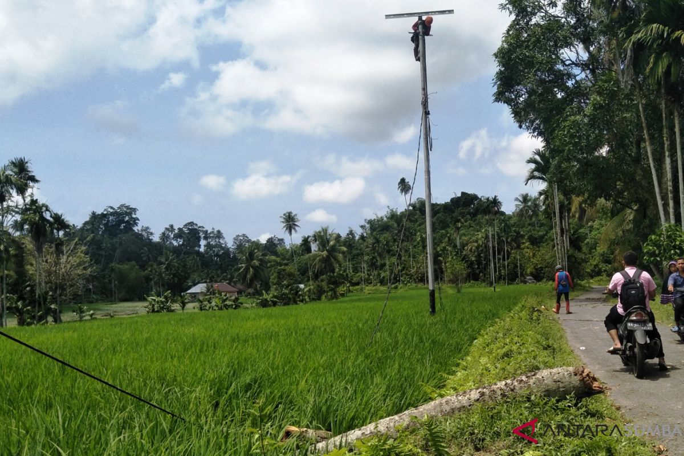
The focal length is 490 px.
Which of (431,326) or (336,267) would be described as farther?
(336,267)

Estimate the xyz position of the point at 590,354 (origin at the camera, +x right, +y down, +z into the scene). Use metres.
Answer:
(3.69, 1.87, 7.29)

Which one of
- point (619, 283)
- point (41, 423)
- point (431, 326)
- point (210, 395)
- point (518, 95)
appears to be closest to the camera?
point (41, 423)

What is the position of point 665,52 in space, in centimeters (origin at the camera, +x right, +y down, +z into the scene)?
(1037, -562, 1574)

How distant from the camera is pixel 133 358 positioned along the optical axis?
6426 millimetres

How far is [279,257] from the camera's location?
253 ft

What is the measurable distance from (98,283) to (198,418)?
7764 cm

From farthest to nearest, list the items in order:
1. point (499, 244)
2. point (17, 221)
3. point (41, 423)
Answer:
point (499, 244), point (17, 221), point (41, 423)

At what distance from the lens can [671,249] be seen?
15.3 m

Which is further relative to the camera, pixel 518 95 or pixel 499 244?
pixel 499 244

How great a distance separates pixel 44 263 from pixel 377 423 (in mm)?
44159

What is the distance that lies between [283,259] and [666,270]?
6694 cm

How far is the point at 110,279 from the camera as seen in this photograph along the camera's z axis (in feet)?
242

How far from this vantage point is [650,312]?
236 inches

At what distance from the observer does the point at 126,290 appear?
72.7 m

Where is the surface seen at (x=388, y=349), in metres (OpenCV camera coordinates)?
(0.65, 1.71, 6.89)

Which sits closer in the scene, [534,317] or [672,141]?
[534,317]

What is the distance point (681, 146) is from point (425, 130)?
37.2 feet

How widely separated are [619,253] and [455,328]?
21.9 meters

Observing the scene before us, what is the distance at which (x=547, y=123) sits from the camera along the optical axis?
21.7 meters

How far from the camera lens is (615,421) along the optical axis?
12.8 feet

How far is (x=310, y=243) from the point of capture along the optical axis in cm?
6781

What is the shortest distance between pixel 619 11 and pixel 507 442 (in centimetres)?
2054
